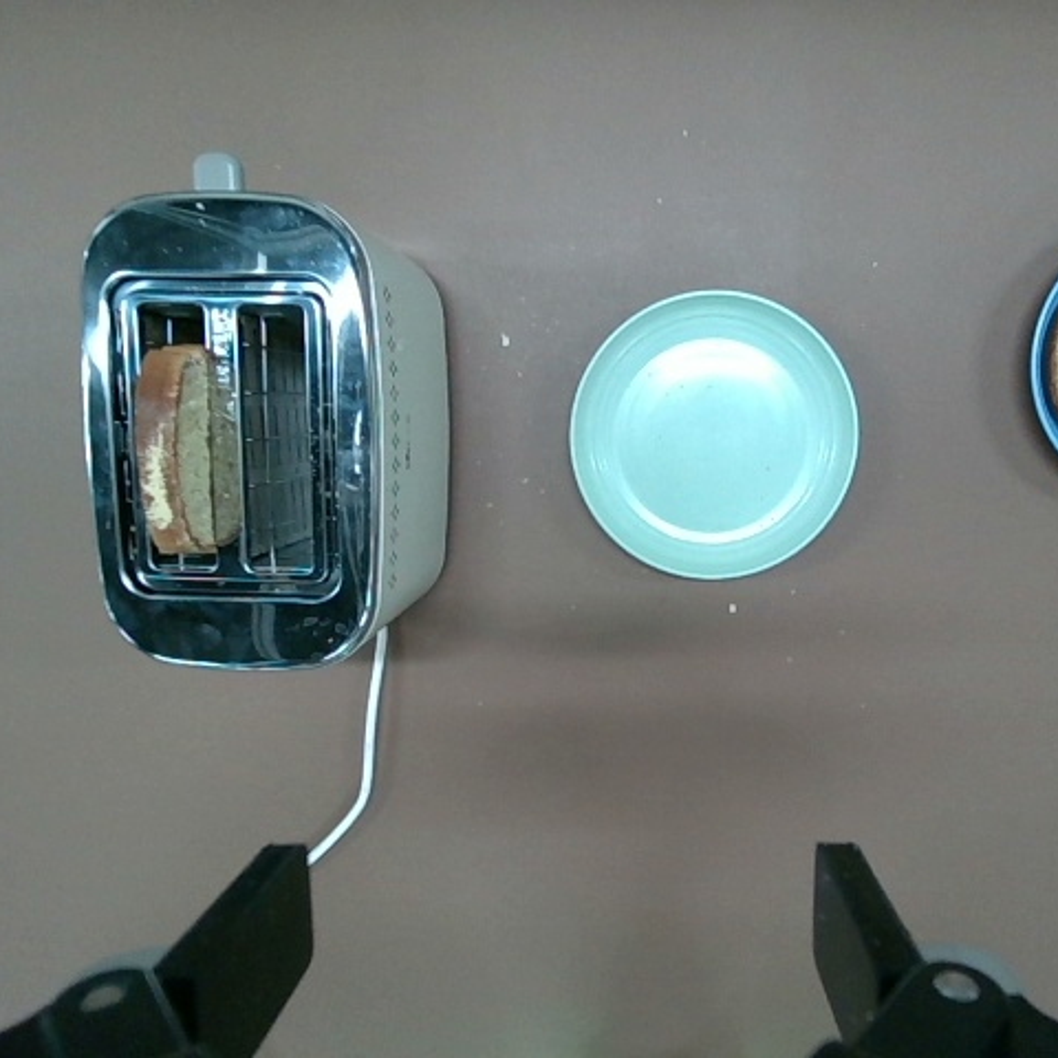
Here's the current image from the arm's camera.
If this photo were printed mirror-reversed across a two-page spread, which page would the toaster be on, right or left? Answer in JSON.
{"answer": "right"}
Someone directly in front of the camera, looking back at it, wants to face the toaster. Should they turn left or right? Answer in JSON.
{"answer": "right"}
